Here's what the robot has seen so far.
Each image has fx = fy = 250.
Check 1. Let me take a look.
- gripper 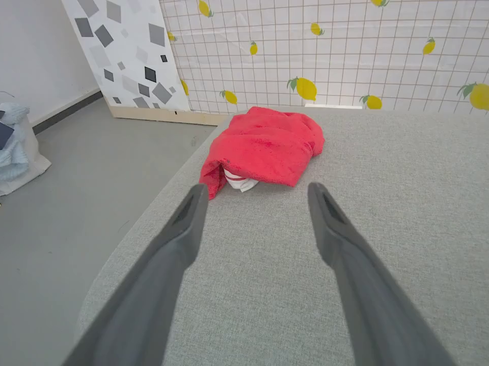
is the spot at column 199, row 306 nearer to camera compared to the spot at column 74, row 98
yes
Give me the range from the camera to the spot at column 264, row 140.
0.326 m
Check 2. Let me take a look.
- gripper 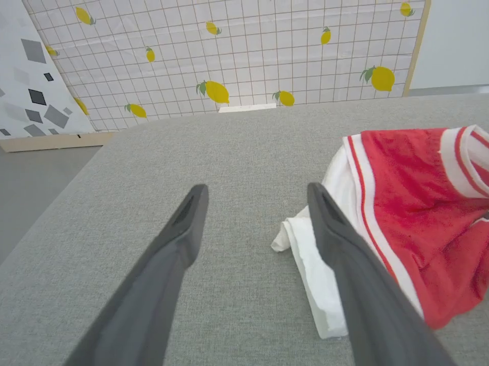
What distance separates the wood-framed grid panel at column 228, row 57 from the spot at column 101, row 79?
0.499 m
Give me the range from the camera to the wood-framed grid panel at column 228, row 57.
0.836 m
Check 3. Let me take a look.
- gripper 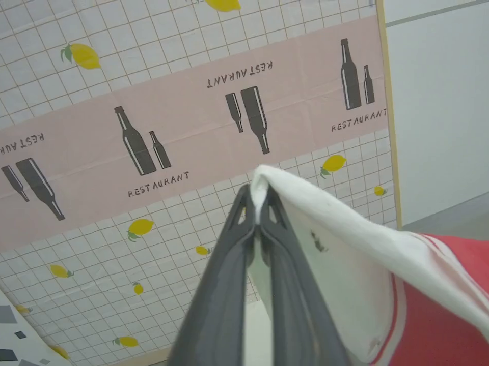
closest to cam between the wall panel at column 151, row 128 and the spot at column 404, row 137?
the wall panel at column 151, row 128
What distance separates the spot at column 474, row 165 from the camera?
1.059 m
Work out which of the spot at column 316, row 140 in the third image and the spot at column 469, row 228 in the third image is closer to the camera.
the spot at column 316, row 140 in the third image
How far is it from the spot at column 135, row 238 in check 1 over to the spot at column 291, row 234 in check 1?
0.201 m
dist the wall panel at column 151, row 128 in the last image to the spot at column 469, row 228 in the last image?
1.376 m
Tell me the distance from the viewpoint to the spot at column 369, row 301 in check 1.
0.064 m
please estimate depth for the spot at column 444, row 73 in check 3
0.886 m
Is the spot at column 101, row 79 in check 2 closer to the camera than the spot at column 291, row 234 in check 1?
no
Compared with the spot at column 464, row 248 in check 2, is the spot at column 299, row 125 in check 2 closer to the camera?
no
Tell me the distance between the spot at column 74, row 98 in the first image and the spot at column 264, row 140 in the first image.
1.885 m
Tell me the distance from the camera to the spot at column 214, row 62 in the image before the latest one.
0.854 m
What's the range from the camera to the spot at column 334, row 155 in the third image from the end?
0.368 m
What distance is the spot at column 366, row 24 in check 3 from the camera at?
0.616 m
